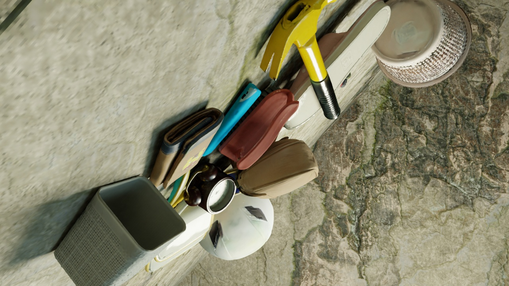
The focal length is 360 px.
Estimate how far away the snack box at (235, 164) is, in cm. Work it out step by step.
Edges: (231, 164), (277, 137)
Actual size across the line of sight ≈ 10.5 cm
Size in pixels = √((277 - 231)² + (164 - 137)²) = 53 px
Distance = focal length · actual size / size in pixels = 360 · 10.5 / 53 = 71.3 cm
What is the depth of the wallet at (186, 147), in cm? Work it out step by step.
Edges: (211, 107), (163, 187)
Actual size across the line of sight ≈ 12.1 cm
Size in pixels = √((211 - 163)² + (187 - 107)²) = 93 px
Distance = focal length · actual size / size in pixels = 360 · 12.1 / 93 = 46.8 cm
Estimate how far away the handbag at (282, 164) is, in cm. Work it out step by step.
Edges: (240, 190), (312, 152)
Actual size across the line of sight ≈ 15.8 cm
Size in pixels = √((312 - 240)² + (190 - 152)²) = 81 px
Distance = focal length · actual size / size in pixels = 360 · 15.8 / 81 = 70.2 cm
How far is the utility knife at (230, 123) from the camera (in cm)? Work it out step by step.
Edges: (257, 87), (202, 155)
Actual size across the line of sight ≈ 13.2 cm
Size in pixels = √((257 - 202)² + (155 - 87)²) = 87 px
Distance = focal length · actual size / size in pixels = 360 · 13.2 / 87 = 54.6 cm
